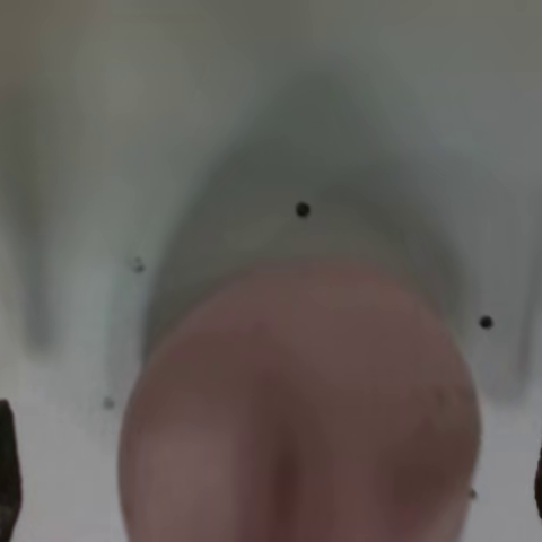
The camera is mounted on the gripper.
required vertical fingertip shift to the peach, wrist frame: up 0.9cm
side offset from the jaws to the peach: right 0.5cm
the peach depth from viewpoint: 11.5cm
